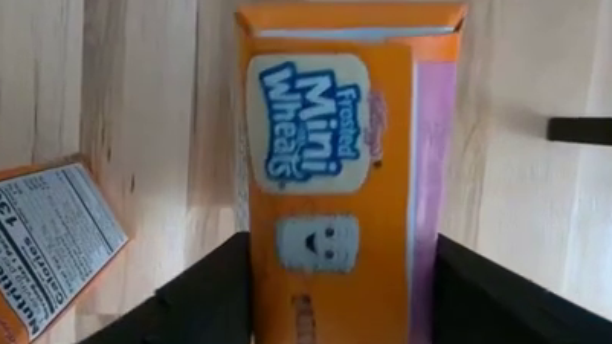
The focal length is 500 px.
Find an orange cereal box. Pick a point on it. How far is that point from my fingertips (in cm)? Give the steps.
Where the fingertips would meet: at (343, 250), depth ≈ 10.9 cm
Orange cereal box: at (348, 63), depth ≈ 8.3 cm
Ahead = object depth − fingertip depth = 8.3 − 10.9 = -2.6 cm
Right of the fingertips ≈ -0.2 cm
Down from the fingertips ≈ -3.6 cm
Distance = √(ahead² + right² + down²) = √((-2.6)² + (-0.2)² + (-3.6)²) = 4.4 cm
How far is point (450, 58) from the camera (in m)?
0.086
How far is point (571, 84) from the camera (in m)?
0.227
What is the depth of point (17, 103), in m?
0.197
